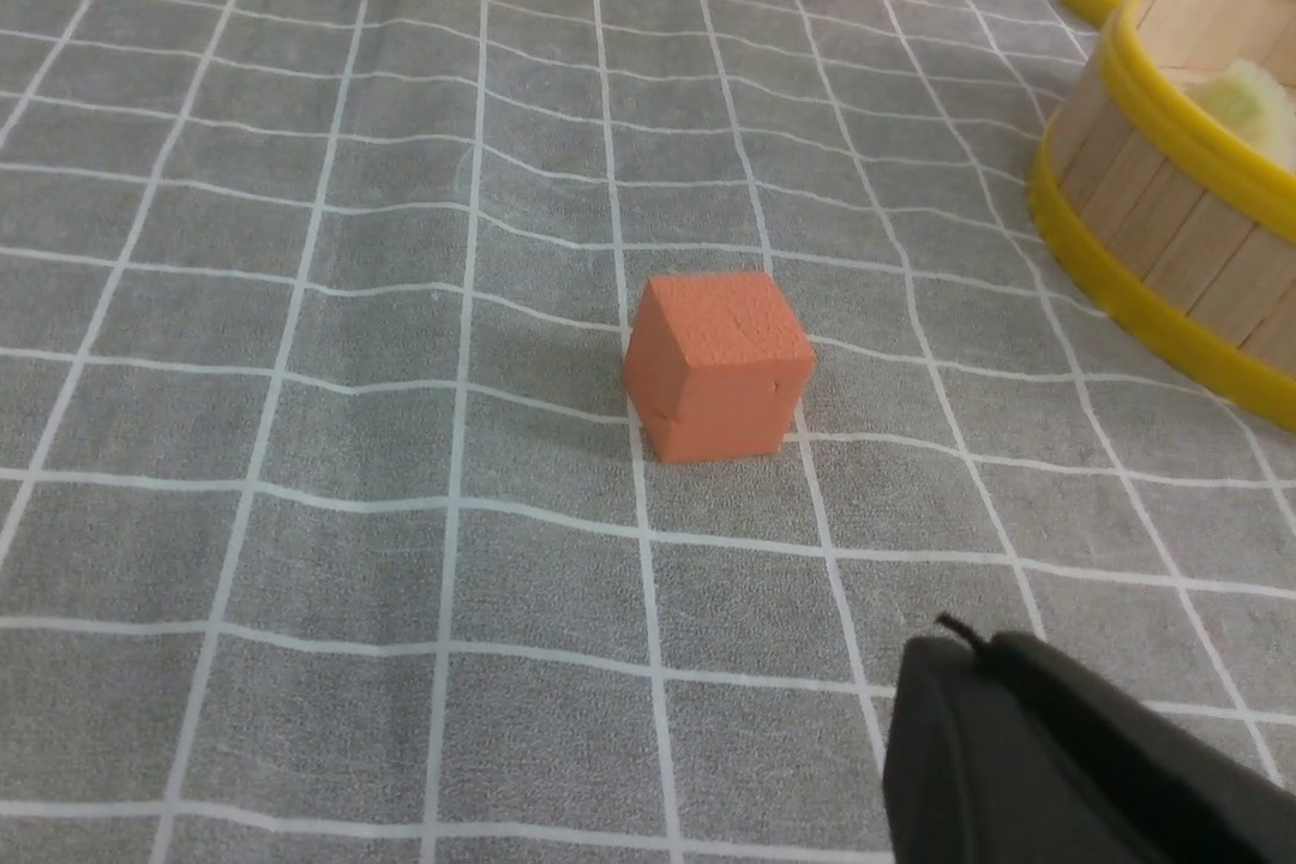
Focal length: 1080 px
<question>the orange cube, width</question>
<answer>~2.1 inches.</answer>
<question>So how far away from us is the orange cube in this picture?</question>
<answer>~10.4 inches.</answer>
<question>Compute the depth of the cloth in camera coordinates.</question>
<answer>~11.1 inches.</answer>
